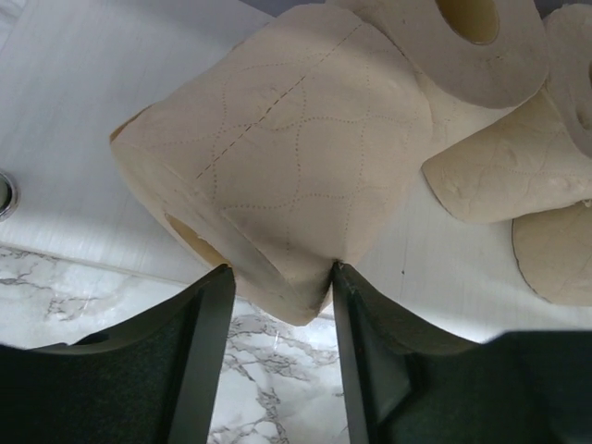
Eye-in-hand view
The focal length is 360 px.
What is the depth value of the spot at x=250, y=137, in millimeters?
Around 124 millimeters
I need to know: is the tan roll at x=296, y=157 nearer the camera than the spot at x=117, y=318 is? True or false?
True
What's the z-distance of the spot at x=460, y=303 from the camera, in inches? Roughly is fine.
Around 11 inches
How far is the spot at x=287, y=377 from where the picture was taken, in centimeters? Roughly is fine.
Around 28 centimeters
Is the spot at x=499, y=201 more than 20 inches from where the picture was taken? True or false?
False
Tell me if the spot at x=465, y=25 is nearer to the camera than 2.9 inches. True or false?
False
